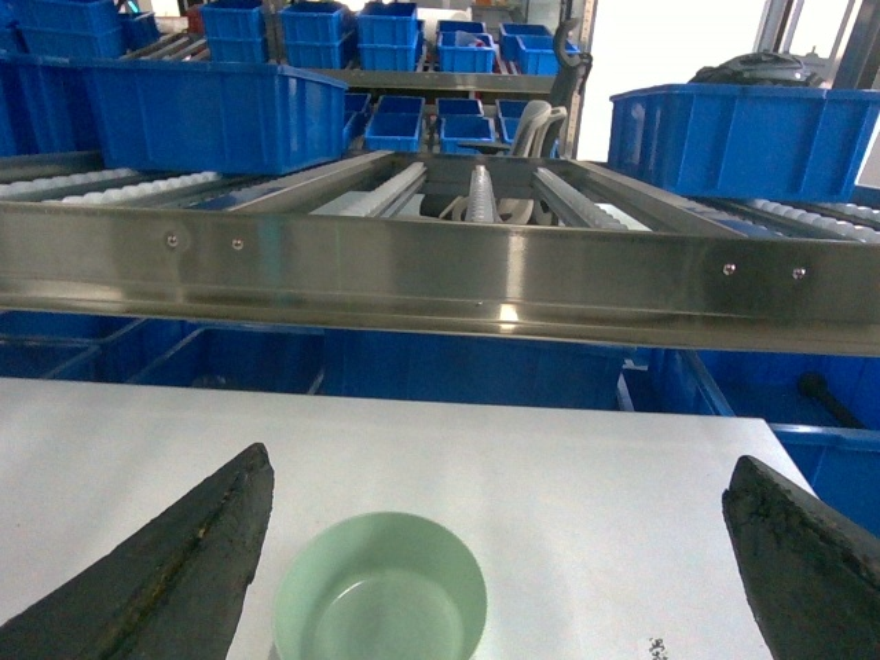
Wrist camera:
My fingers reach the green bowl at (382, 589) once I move 56 millimetres left, 253 millimetres down and 158 millimetres forward.
